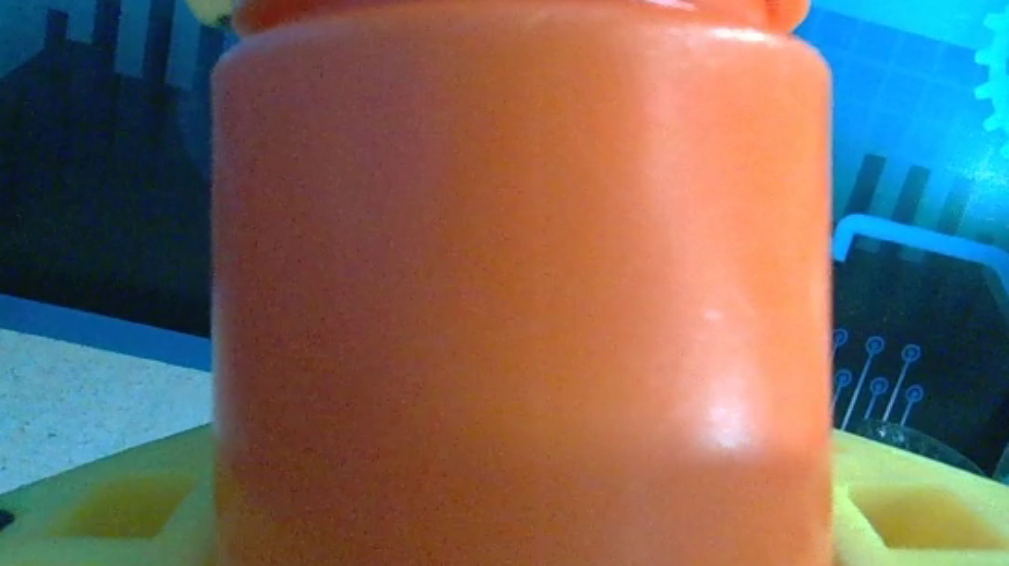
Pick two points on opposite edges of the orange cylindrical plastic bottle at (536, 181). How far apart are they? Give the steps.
Actual size ≈ 5.0 cm
Endpoints: (215, 181), (826, 181)
Size in the image = 826 - 215 = 611 px
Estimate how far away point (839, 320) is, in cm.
66.1
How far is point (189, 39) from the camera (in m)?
0.59
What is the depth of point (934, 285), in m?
0.66
